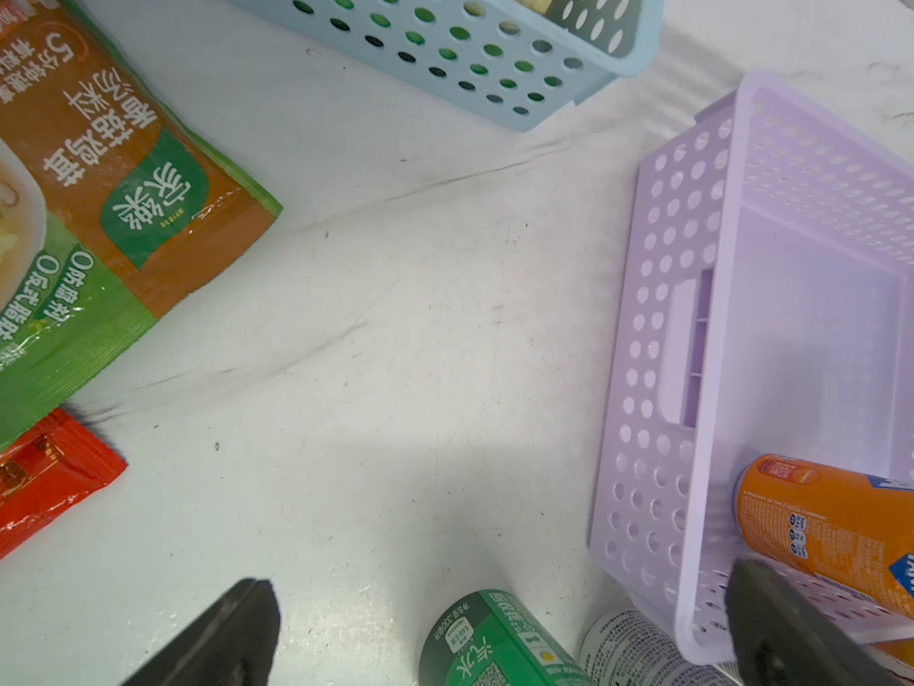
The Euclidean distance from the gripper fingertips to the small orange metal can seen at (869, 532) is 9.9 inches.
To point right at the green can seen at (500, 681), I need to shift 0.4 inches right and 4.3 inches down.
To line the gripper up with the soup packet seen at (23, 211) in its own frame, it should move 6.1 inches left and 2.1 inches up.
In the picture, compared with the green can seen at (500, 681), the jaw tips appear higher.
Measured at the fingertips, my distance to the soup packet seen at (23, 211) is 7.4 inches.
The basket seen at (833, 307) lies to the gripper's right.
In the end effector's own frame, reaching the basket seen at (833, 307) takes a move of 11.3 inches right, 2.2 inches down and 10.7 inches forward.
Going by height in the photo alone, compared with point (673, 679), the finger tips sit higher.
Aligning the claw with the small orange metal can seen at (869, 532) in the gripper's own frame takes 8.0 inches right and 4.1 inches down.
